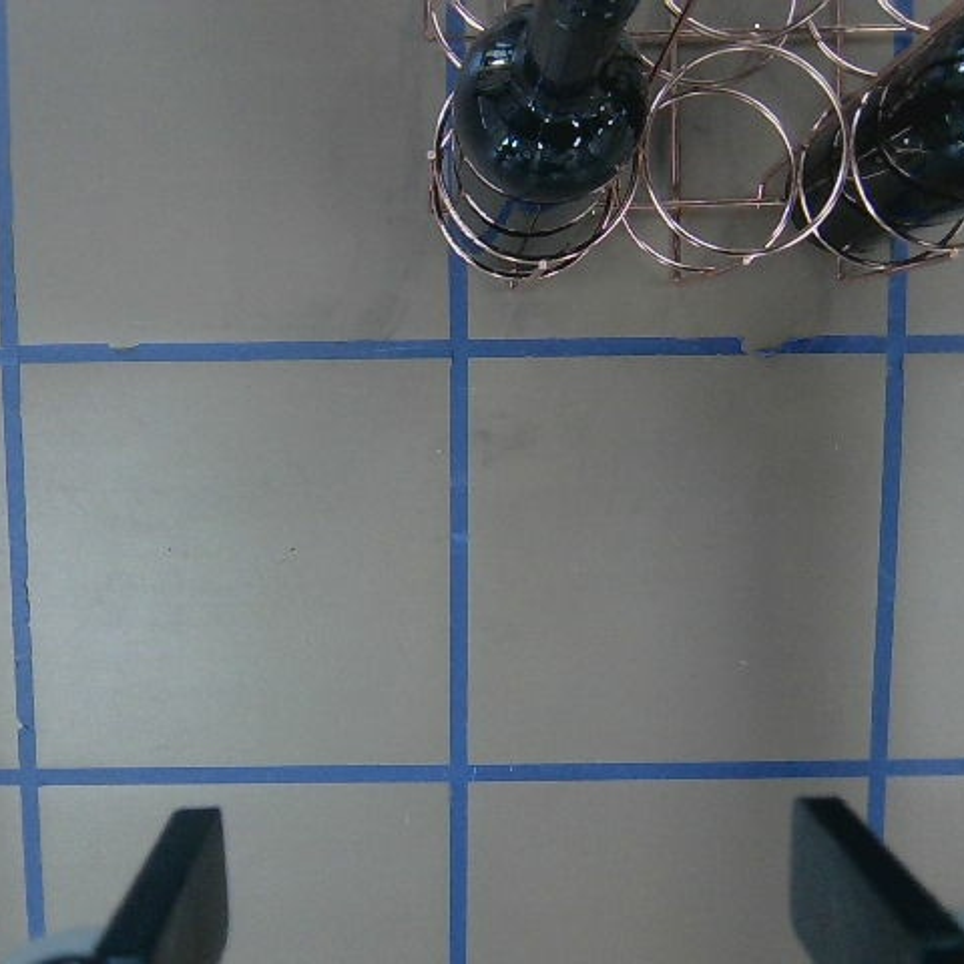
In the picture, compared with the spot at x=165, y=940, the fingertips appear higher.
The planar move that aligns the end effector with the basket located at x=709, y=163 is 13.6 centimeters right and 19.0 centimeters up.
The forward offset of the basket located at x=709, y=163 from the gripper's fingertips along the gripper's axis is 36.5 centimeters.
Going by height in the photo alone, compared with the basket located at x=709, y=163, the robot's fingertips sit lower.
